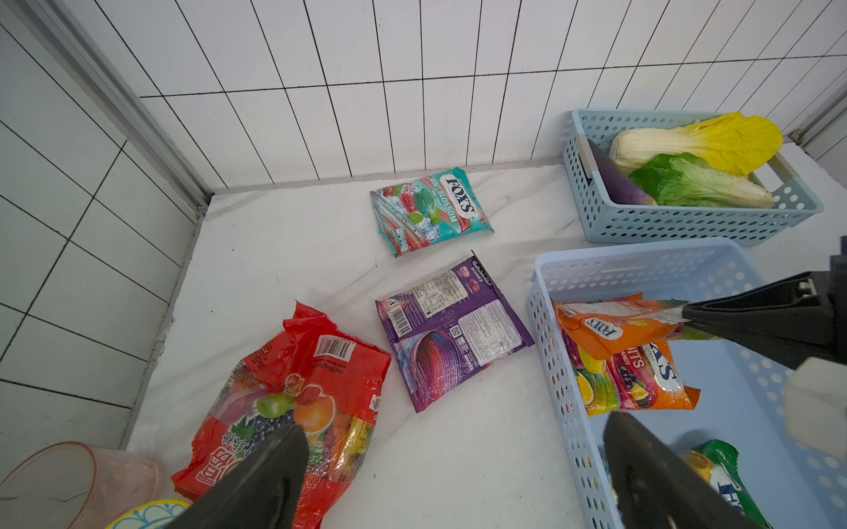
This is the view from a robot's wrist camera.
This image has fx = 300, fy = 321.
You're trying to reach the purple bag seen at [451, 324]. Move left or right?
Hmm, right.
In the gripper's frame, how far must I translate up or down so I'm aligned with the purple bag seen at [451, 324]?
Move 12.8 cm down.
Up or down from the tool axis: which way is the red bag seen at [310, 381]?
You'd move down.
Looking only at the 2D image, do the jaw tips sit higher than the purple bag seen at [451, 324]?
No.
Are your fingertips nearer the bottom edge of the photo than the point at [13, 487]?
No.
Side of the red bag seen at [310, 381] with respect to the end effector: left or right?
Left.
